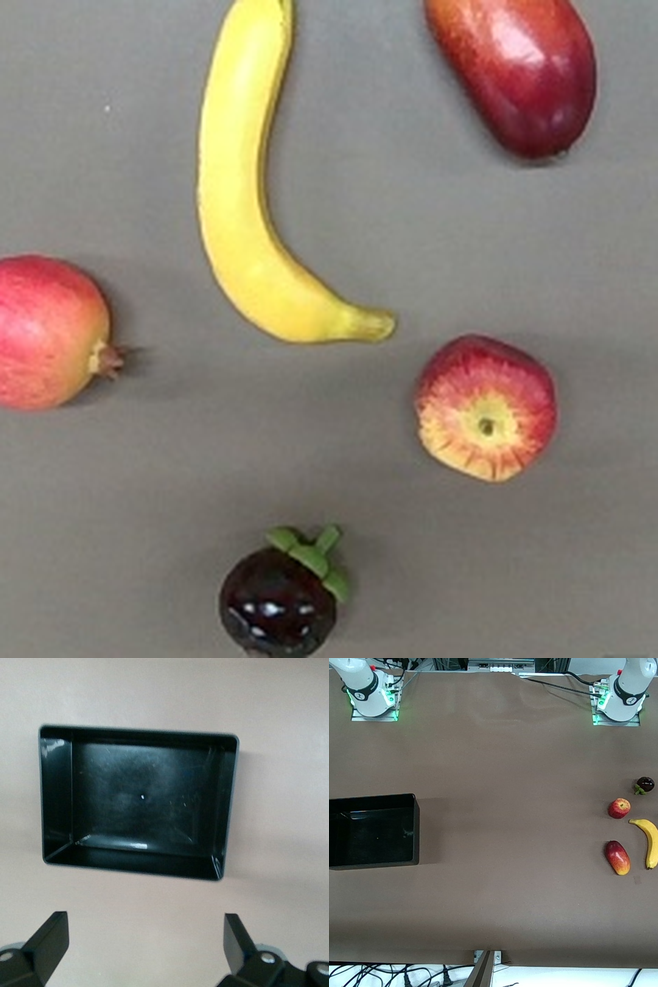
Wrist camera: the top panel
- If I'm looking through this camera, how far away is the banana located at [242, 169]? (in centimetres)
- approximately 53.4 centimetres
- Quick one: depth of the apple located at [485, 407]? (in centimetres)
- approximately 51.5 centimetres
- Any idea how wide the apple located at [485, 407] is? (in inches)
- approximately 2.7 inches
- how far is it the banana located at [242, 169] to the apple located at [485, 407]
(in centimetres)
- approximately 16.5 centimetres
